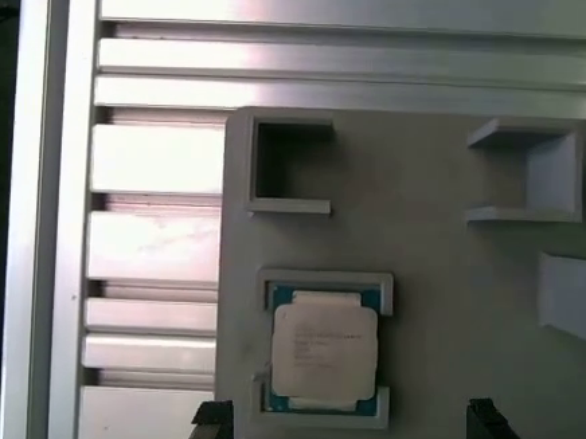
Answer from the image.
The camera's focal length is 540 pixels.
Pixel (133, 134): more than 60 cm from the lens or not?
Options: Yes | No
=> No
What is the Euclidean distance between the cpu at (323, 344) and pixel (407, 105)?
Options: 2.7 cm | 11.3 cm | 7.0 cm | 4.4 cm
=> 11.3 cm
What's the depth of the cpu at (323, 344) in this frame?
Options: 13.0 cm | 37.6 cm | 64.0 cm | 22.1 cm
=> 22.1 cm
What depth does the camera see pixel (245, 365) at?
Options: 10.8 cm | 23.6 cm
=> 23.6 cm
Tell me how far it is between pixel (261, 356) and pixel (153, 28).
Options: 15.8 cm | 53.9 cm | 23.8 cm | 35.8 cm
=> 15.8 cm
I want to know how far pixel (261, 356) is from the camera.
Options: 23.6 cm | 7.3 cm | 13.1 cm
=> 23.6 cm
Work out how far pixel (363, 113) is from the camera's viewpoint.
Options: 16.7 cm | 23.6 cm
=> 23.6 cm
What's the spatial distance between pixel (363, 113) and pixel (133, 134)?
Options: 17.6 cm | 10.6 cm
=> 10.6 cm
